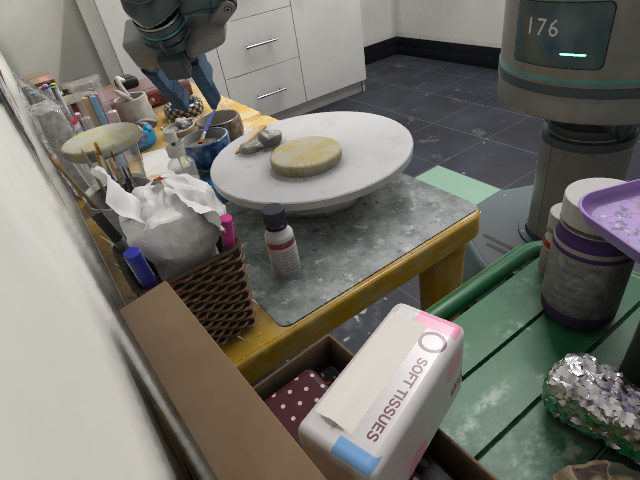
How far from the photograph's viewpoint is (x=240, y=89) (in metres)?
2.128

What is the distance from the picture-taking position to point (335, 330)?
1109 millimetres

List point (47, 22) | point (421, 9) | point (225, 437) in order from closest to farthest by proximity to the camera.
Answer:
point (225, 437)
point (47, 22)
point (421, 9)

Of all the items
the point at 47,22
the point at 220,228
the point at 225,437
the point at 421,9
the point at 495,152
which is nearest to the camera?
the point at 225,437

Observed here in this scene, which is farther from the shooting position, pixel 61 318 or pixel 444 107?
pixel 444 107

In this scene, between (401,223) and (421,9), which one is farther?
(421,9)

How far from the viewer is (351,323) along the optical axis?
1.120 metres

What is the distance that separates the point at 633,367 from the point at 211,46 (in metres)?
0.547

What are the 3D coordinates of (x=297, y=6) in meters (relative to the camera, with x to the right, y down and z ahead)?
(-0.110, -1.139, 2.119)

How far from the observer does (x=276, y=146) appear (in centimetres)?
62.5

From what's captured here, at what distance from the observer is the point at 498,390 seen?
36.5 centimetres

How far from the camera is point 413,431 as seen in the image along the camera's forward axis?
0.811 ft

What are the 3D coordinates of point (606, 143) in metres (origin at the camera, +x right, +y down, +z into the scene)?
(0.512, -0.172, 0.776)

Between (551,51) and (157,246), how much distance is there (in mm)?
646

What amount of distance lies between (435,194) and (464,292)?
168mm

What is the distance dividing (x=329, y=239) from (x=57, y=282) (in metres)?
0.400

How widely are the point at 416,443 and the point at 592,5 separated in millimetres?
639

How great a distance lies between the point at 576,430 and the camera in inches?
12.98

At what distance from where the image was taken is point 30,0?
1.888 m

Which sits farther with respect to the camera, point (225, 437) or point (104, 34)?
point (104, 34)

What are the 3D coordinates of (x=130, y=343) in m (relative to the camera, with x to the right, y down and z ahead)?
(-0.146, 0.080, 0.335)

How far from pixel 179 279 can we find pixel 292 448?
0.730ft

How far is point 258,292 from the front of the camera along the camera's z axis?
477mm
